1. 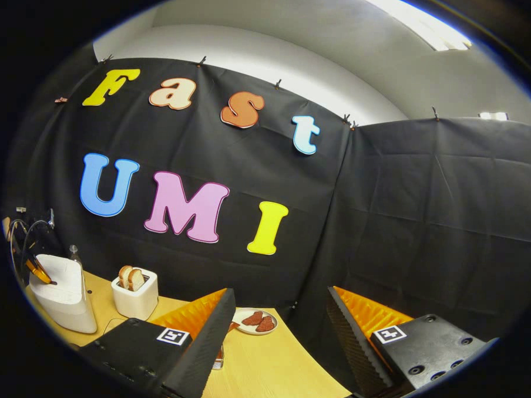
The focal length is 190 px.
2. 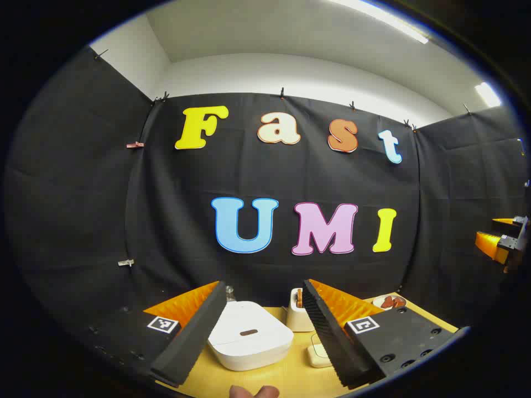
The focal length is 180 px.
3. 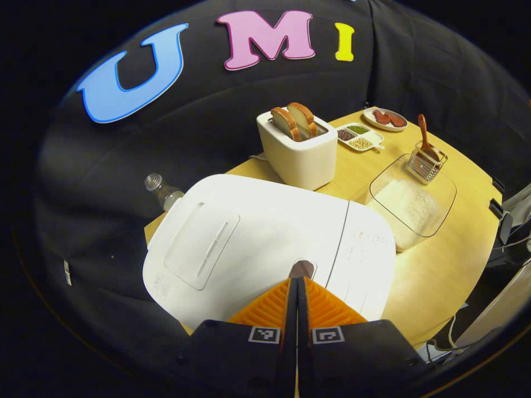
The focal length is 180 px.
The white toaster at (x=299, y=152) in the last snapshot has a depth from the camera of thirteen inches.
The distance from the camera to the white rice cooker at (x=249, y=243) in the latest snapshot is seven inches.
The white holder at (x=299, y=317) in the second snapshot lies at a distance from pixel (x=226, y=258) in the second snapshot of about nineteen inches.
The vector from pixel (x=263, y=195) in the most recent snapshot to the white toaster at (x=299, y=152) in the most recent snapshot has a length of seven inches.
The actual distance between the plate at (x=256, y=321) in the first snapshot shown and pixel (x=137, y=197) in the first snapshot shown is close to thirty-one inches.
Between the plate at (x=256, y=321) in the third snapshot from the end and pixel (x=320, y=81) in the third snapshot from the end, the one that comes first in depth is the plate at (x=256, y=321) in the third snapshot from the end.
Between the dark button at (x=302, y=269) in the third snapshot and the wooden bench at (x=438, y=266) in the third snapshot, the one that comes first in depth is the dark button.
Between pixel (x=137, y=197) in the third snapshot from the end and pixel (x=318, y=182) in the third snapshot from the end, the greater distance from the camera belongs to pixel (x=318, y=182) in the third snapshot from the end.
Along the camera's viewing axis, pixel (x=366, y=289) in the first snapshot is twenty-eight inches out.
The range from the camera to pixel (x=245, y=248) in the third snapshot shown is seven inches.
